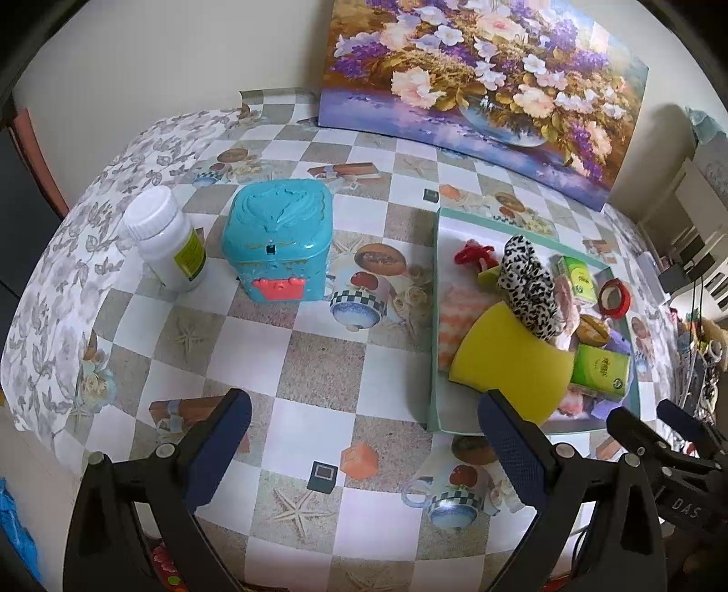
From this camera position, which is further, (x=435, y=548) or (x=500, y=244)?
(x=500, y=244)

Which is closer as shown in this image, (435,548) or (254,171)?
(435,548)

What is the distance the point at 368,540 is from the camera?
168 mm

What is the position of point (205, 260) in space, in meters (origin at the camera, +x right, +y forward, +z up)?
(-0.162, 0.253, 0.054)

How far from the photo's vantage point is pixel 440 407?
0.221 m

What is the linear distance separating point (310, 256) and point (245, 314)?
0.338 feet

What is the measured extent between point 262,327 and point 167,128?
1.929 feet

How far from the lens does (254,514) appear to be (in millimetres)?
168

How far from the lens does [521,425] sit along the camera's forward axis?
7.9 centimetres

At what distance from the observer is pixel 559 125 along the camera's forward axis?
31.6 cm

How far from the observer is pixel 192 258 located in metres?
0.225

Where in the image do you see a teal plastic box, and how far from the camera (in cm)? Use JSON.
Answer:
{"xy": [278, 238], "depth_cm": 17.9}

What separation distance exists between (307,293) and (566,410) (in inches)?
10.55

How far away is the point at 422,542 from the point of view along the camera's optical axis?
0.555 ft

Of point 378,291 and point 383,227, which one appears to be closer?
point 378,291

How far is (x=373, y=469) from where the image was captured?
197 mm

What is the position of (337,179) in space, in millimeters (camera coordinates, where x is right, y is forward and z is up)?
(-33, 340, 177)

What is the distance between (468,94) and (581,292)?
0.348 metres
